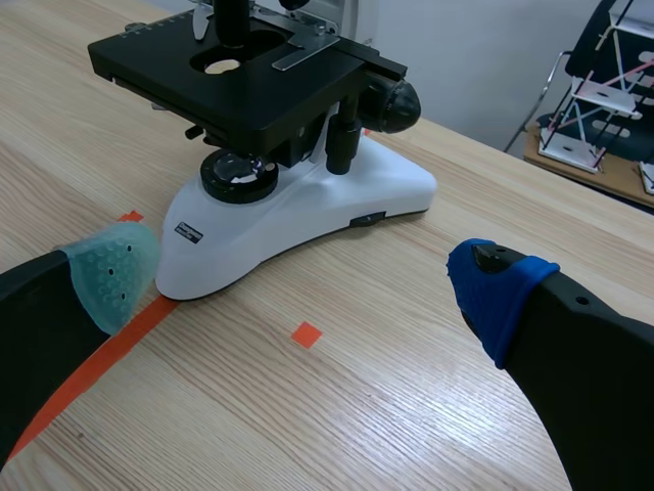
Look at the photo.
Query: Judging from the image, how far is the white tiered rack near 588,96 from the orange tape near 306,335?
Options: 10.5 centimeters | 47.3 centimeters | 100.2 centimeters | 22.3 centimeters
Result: 100.2 centimeters
